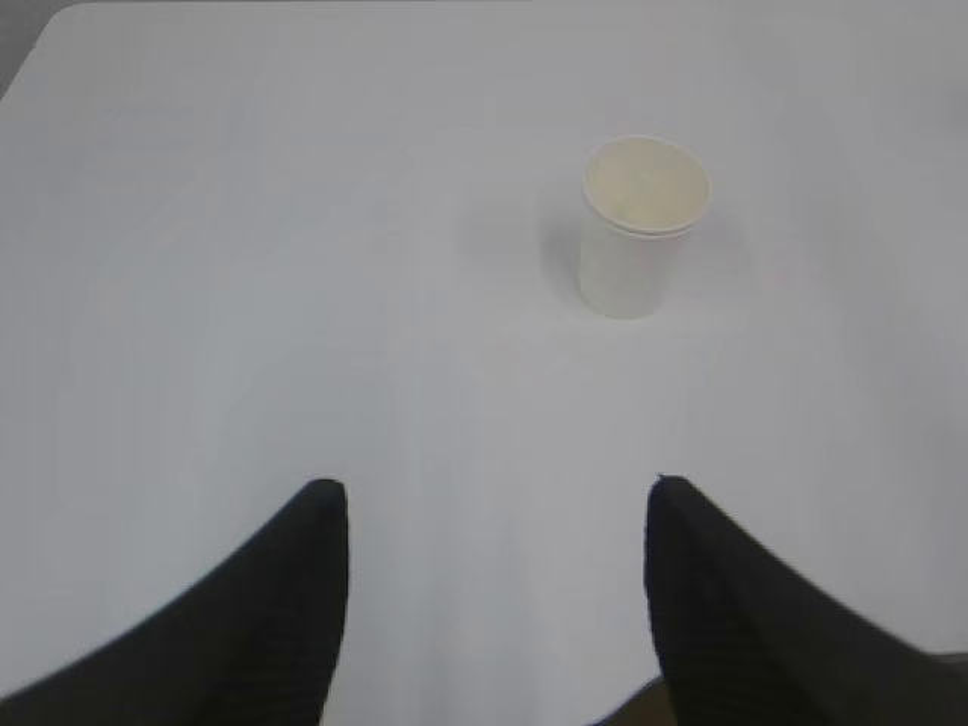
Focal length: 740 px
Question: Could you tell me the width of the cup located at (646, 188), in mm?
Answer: About 56 mm.

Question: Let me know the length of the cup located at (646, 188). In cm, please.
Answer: About 10.3 cm.

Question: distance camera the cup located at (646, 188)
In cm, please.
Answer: About 42.4 cm.

